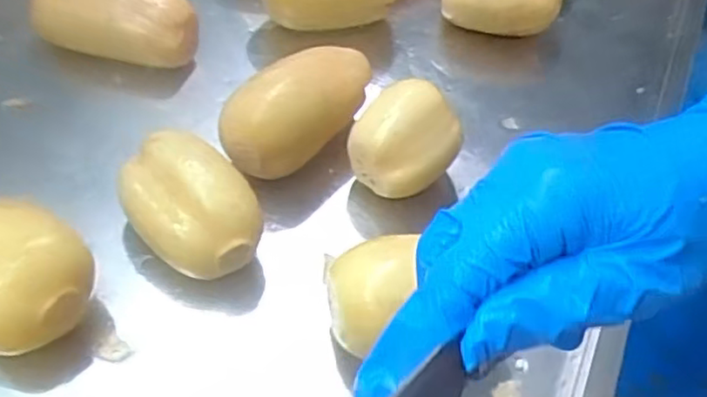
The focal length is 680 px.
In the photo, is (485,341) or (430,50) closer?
(485,341)

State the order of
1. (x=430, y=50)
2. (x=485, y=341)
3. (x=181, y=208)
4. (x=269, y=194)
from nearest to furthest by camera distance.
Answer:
(x=485, y=341)
(x=181, y=208)
(x=269, y=194)
(x=430, y=50)

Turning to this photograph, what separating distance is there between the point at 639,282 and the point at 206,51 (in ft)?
1.574

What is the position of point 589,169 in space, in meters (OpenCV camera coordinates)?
(0.075, -0.009, 0.218)

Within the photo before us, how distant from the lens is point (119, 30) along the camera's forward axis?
1.773ft

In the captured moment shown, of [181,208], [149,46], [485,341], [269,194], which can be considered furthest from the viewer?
[149,46]

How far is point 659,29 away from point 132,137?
50.9cm

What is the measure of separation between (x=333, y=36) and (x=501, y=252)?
1.446 ft

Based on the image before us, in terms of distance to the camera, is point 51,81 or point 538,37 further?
point 538,37

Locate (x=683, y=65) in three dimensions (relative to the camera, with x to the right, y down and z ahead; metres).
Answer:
(0.304, -0.122, 0.629)

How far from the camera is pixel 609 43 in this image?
0.659 m

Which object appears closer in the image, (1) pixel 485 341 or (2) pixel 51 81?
(1) pixel 485 341

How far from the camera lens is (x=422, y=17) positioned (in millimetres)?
658

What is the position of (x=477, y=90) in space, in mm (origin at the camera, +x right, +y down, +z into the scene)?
(111, -97, 611)

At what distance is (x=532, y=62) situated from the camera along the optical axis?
646 mm

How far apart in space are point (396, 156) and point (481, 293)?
0.271m

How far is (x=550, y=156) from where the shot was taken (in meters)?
0.227

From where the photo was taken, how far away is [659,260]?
20.6cm

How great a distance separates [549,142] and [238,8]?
1.686 ft

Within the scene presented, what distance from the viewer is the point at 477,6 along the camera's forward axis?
2.019ft

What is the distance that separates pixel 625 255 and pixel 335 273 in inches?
9.08

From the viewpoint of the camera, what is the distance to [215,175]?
0.441 meters

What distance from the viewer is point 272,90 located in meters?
0.469
